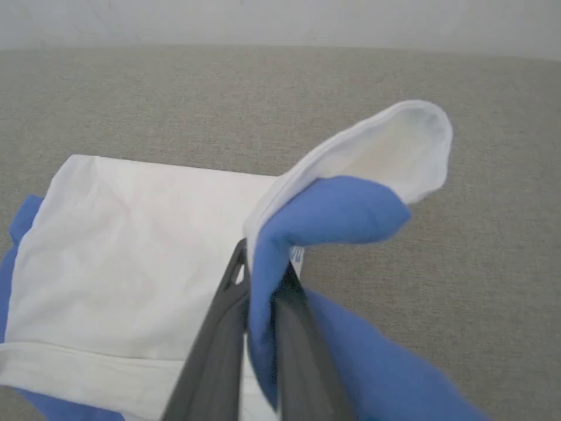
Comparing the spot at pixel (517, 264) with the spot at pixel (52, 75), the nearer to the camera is the spot at pixel (517, 264).
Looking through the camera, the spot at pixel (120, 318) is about 197mm away.
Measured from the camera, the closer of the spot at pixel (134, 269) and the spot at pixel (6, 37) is the spot at pixel (134, 269).
